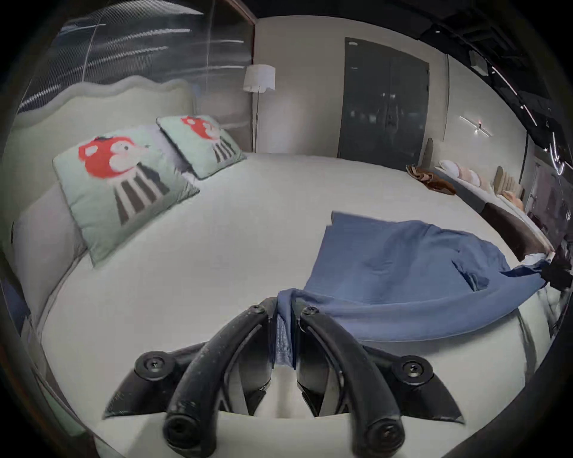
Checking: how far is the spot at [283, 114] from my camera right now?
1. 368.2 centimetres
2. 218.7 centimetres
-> 2. 218.7 centimetres
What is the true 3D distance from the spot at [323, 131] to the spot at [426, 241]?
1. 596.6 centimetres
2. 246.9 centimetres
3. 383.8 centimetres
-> 2. 246.9 centimetres
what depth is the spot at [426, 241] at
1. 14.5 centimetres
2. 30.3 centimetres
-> 2. 30.3 centimetres
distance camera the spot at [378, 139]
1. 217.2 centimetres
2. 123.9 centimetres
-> 1. 217.2 centimetres
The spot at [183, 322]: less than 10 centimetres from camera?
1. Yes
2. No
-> 2. No
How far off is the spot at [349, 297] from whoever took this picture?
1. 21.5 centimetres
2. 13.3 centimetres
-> 1. 21.5 centimetres
